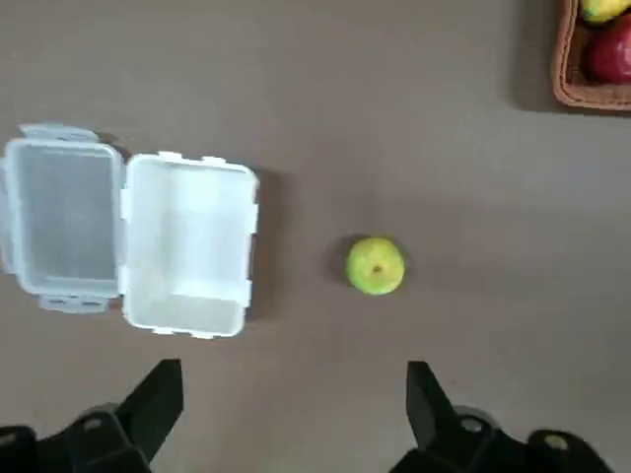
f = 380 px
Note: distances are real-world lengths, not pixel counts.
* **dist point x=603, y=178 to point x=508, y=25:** 265 millimeters.
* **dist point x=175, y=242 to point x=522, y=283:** 534 millimeters.
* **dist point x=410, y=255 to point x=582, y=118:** 312 millimeters.
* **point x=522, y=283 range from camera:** 594 millimeters.
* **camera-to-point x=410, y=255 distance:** 581 millimeters.
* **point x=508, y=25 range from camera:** 515 millimeters.
